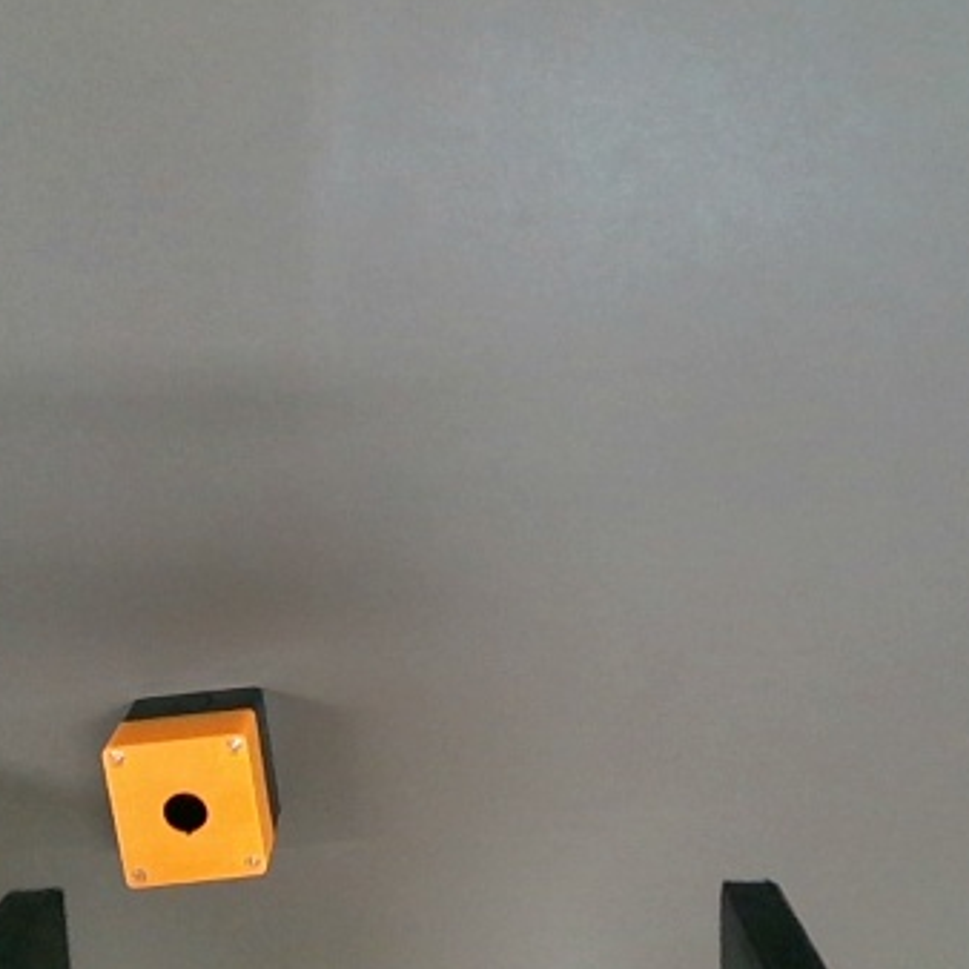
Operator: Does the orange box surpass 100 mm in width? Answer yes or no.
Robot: No.
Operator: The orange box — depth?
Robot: 553 mm.
